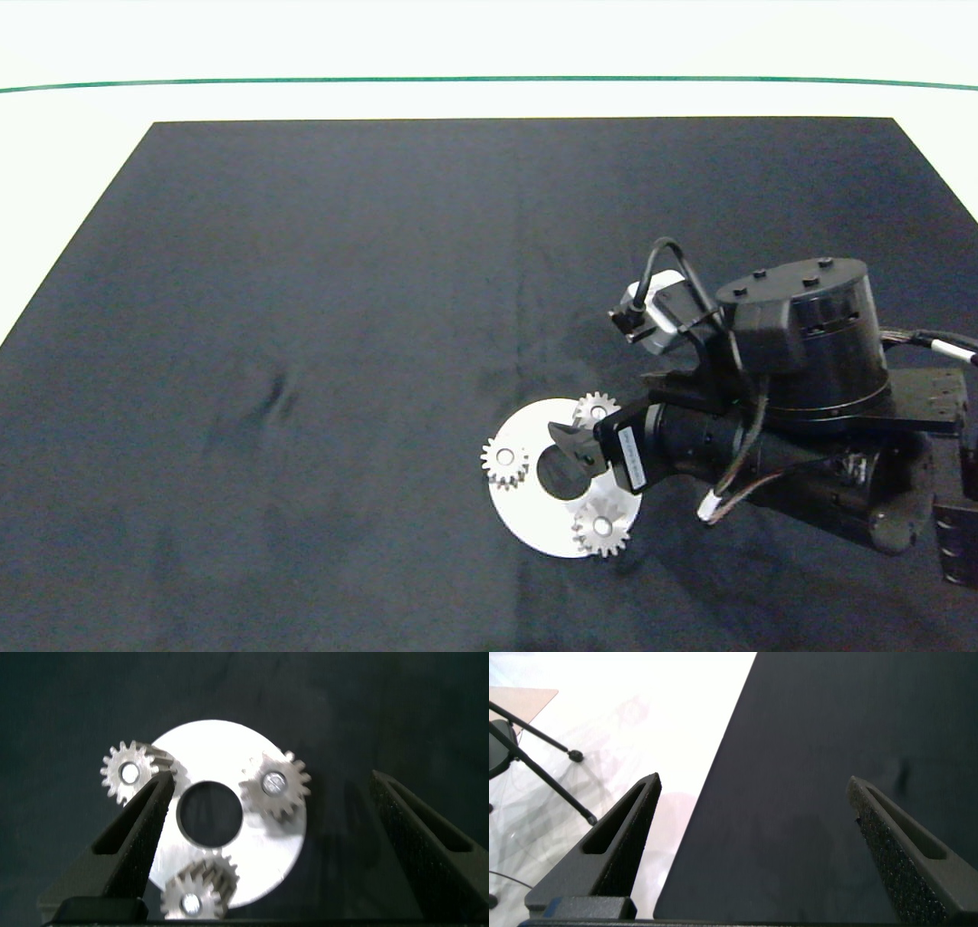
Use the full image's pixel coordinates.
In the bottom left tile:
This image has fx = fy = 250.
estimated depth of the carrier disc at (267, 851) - 171 millimeters
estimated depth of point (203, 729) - 174 millimeters
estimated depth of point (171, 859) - 179 millimeters
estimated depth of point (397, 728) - 165 millimeters
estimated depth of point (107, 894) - 66 millimeters
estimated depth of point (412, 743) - 164 millimeters
